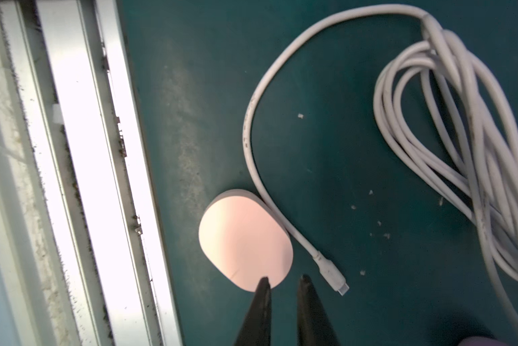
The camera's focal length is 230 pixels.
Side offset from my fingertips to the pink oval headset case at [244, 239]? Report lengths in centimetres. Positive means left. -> +2.6
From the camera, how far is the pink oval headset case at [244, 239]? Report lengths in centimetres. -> 12.9
